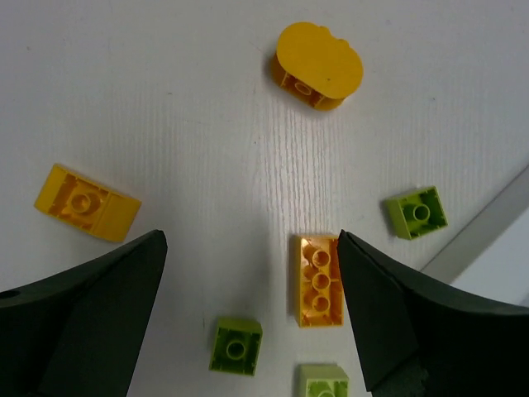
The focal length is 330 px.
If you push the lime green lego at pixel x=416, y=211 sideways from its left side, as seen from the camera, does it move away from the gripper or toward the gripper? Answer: away from the gripper
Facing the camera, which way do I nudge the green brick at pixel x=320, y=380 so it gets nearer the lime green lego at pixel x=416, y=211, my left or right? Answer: left
